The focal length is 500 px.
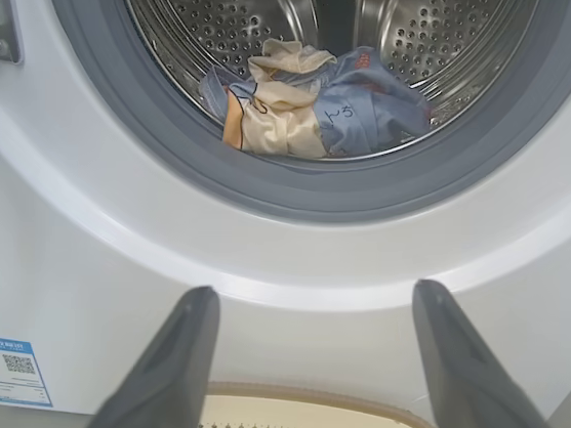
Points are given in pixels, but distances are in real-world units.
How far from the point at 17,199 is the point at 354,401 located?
0.313m

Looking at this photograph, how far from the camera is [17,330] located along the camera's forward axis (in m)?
0.451

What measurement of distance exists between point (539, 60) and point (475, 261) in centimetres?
15.7

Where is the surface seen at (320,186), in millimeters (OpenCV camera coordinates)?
(27, -19, 379)

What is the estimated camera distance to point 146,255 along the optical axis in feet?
1.309

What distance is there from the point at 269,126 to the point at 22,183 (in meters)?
0.181

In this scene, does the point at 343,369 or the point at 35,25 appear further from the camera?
the point at 343,369

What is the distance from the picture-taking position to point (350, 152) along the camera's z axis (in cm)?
41.8

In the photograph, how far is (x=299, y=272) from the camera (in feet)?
1.355

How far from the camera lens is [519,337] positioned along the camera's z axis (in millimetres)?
414

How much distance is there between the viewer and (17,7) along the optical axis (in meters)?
0.315

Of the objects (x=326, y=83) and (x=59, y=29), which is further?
(x=326, y=83)

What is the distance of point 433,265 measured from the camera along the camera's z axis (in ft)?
1.299

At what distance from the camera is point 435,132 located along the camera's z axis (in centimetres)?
39.7

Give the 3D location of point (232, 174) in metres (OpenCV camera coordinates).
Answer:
(-0.037, -0.027, 0.368)

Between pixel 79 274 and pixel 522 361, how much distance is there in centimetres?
38.9
